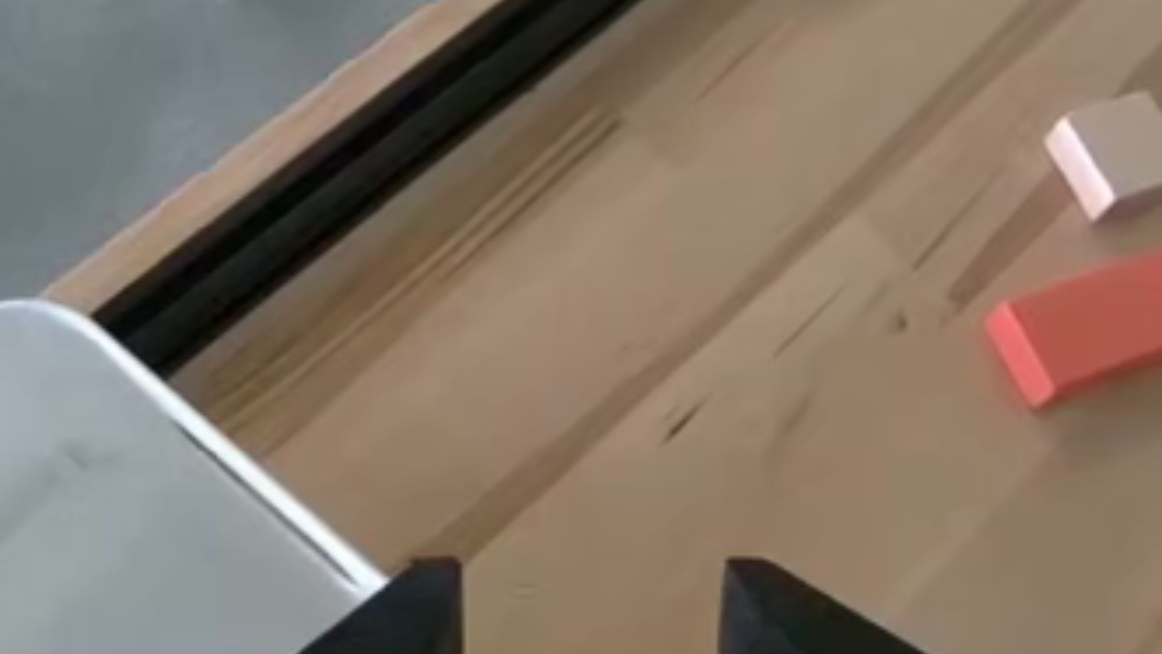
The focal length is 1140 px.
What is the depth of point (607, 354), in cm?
32.5
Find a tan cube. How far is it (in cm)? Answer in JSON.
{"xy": [1114, 148], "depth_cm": 33.7}
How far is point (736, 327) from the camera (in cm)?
32.9
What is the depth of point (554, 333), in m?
0.327
